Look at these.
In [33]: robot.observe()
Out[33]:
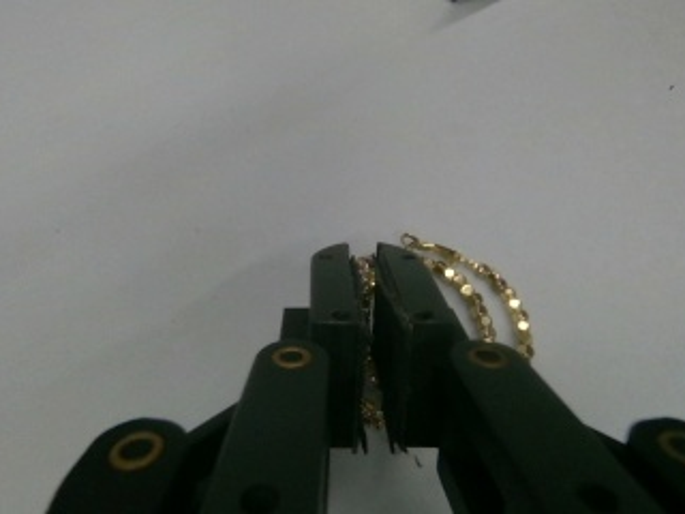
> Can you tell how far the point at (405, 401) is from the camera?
About 78 millimeters.
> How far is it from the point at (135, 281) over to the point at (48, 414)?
About 37 millimeters.
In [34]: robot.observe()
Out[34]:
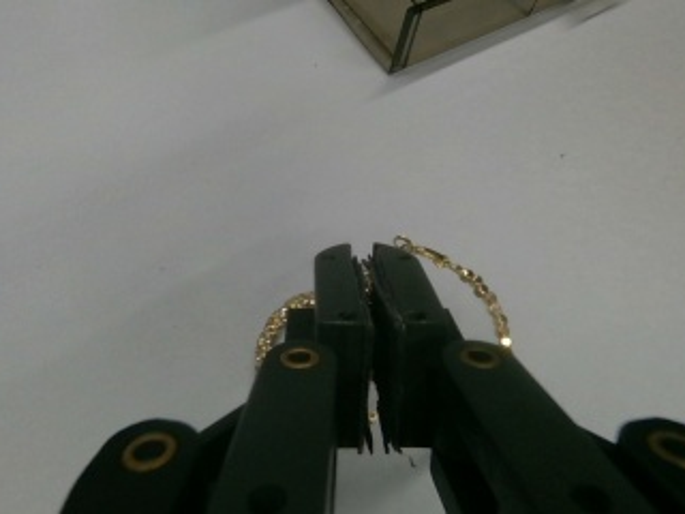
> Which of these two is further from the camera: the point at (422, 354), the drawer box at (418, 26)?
The drawer box at (418, 26).
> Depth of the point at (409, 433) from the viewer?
About 79 millimeters.
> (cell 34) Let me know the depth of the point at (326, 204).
About 162 millimeters.
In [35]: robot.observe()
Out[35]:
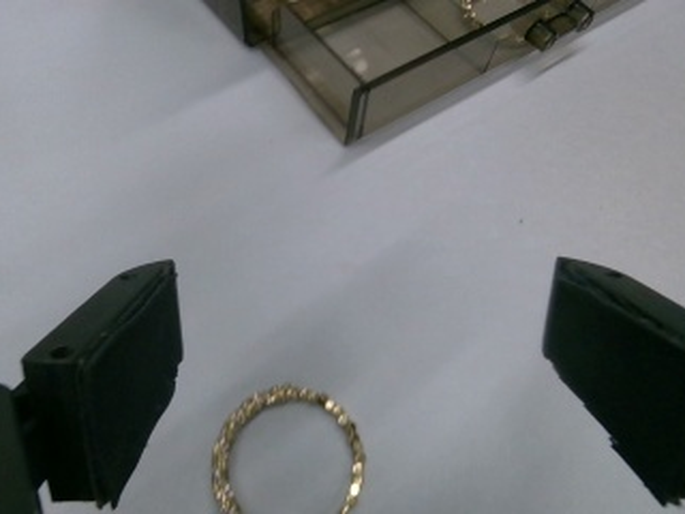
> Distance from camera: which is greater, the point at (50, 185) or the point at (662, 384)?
The point at (50, 185).
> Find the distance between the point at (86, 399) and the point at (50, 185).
About 146 millimeters.
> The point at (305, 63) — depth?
About 195 millimeters.
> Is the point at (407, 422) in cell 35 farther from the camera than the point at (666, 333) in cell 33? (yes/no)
Yes.
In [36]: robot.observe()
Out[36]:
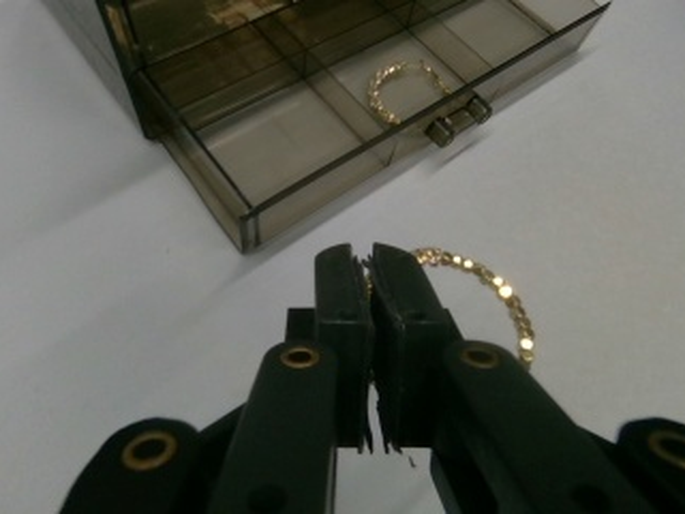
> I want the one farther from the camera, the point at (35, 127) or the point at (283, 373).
The point at (35, 127).
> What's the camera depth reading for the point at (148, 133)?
About 204 millimeters.
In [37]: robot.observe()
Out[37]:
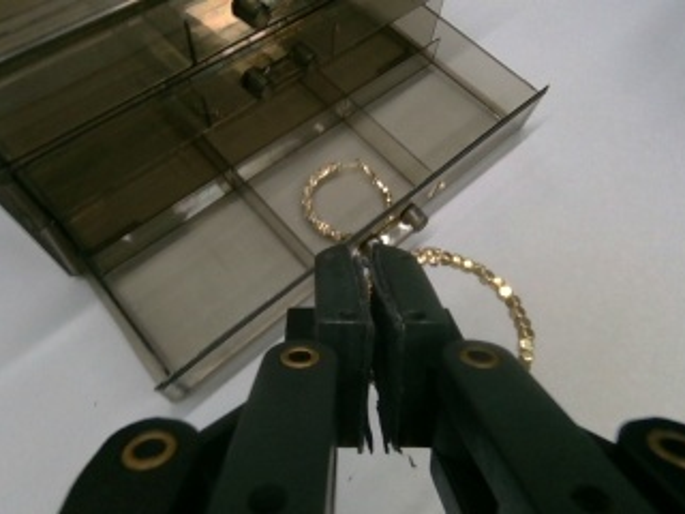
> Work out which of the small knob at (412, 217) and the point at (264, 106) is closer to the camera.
The small knob at (412, 217).
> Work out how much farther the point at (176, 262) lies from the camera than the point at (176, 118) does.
About 27 millimeters.
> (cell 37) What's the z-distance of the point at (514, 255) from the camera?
About 227 millimeters.
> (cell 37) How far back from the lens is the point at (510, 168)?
About 253 millimeters.
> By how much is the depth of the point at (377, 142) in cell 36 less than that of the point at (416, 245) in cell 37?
36 millimeters.
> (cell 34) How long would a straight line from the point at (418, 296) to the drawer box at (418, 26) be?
About 130 millimeters.
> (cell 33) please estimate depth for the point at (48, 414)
About 104 millimeters.
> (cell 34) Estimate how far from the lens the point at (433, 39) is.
About 189 millimeters.
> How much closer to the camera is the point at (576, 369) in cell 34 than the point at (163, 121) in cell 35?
48 millimeters.
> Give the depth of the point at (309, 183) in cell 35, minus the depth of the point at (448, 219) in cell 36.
-28 millimeters.
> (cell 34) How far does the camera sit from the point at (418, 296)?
About 85 millimeters.
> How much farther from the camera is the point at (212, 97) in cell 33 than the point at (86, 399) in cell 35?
83 millimeters.
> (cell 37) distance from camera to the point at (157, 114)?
About 170 millimeters.
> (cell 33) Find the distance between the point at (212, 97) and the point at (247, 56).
About 20 millimeters.
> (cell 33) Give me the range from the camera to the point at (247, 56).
About 151 millimeters.
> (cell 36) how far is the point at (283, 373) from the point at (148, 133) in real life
About 175 millimeters.
